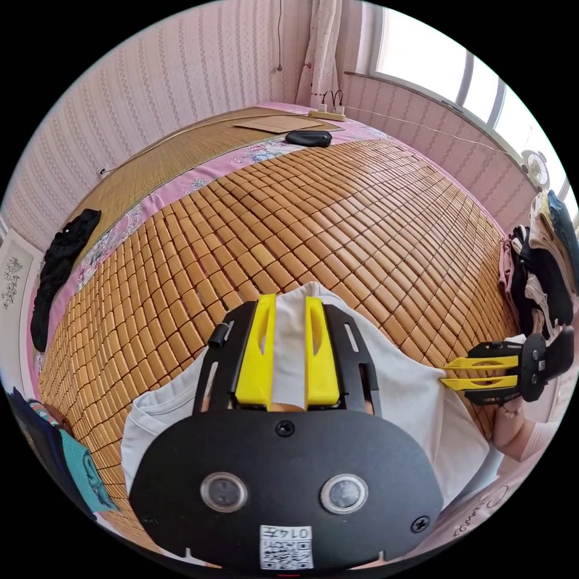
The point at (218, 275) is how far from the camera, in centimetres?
Around 19.9 cm.
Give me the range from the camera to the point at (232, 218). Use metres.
Roughly 0.237 m.
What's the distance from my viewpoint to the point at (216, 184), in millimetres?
279 mm from the camera.
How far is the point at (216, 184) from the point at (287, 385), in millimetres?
I'd say 367 mm.
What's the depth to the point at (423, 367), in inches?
5.7 in, roughly.
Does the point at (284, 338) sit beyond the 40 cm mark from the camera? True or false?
false
